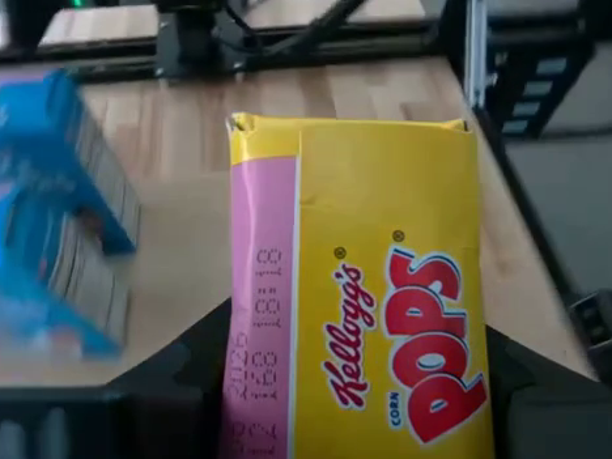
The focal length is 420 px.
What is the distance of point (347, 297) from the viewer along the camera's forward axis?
64 mm

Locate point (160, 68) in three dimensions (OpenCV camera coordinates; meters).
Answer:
(-0.207, -0.228, 0.594)

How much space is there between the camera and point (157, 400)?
3.9 cm

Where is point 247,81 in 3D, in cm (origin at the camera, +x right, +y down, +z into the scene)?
(-8.5, -21.3, 61.0)

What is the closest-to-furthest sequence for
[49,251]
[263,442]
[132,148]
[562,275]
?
1. [263,442]
2. [49,251]
3. [562,275]
4. [132,148]

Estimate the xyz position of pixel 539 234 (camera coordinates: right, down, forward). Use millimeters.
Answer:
(265, 6, 484)

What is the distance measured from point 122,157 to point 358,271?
1.756 feet

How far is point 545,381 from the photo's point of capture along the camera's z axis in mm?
62

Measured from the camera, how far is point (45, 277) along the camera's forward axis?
0.569 feet

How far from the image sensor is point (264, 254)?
0.07 m

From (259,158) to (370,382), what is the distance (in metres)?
0.04

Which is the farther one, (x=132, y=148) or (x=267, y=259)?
(x=132, y=148)

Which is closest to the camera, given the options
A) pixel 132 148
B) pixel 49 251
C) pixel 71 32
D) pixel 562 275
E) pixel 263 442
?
pixel 263 442

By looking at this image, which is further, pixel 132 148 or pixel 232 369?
pixel 132 148

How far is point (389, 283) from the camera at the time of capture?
0.210 ft

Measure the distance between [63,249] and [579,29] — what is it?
29.79 inches

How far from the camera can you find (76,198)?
0.788ft

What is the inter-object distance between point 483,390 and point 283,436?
1.18 inches

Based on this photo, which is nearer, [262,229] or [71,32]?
[262,229]

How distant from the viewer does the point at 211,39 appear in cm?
57.3

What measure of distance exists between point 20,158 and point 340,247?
0.21 meters

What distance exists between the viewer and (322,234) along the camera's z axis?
6.5 centimetres

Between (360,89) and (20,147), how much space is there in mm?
486
